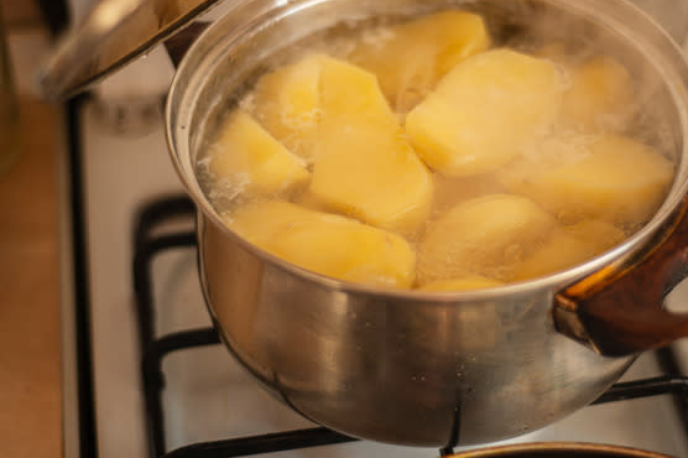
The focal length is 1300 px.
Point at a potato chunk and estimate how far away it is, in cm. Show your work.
Position in the image: (326, 243)
Edge pixels: (232, 216), (412, 267)
Size in pixels = √((412 - 232)² + (267 - 216)²) = 187 px
True size ≈ 7.1 cm
Distance = focal length × true size / size in pixels = 1300 × 7.1 / 187 = 49.4 cm
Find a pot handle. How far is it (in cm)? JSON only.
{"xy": [655, 272], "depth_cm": 45.8}
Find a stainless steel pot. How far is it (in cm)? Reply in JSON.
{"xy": [469, 331], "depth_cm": 44.7}
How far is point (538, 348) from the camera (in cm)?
46.2
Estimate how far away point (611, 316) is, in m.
0.44
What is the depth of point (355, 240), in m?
0.49
